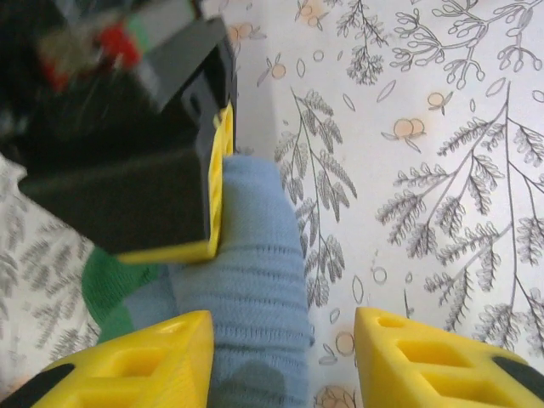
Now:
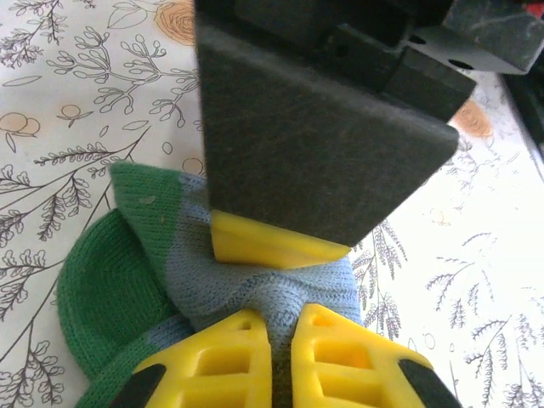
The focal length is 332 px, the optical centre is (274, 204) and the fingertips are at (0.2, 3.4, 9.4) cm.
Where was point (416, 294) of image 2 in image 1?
[366, 230]
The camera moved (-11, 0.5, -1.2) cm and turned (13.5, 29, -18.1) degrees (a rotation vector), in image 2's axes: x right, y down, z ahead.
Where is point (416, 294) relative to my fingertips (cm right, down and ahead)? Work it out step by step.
Same point in image 1: (366, 230)
Lens distortion: small
With the camera's turn undone = (366, 230) rotated by (-13.5, -29, 18.1) degrees = (170, 314)
Shift in x = 170 − 416 = -246 px
Pixels from centre = 170 − 274 = -104 px
Depth = (focal length × move right − pixels from centre × move ahead) ÷ shift = (332 × (-11) − (-104) × (-1.2)) ÷ (-246) = (-3652 − 124.8) ÷ (-246) = -3776.8 ÷ (-246) = 15.4 cm
Right of the camera = (x − centre x) × depth ÷ focal length = (416 − 274) × 15.4 ÷ 332 = 6.6 cm
Down from the camera = (y − centre y) × depth ÷ focal length = (294 − 204) × 15.4 ÷ 332 = 4.2 cm
Offset = (right, down, depth) − fingertips = (6.6, 4.2, 15.4) − (0.2, 3.4, 9.4) = (6.4, 0.8, 6.0) cm
If I closed now, would that point be between the fingertips? no
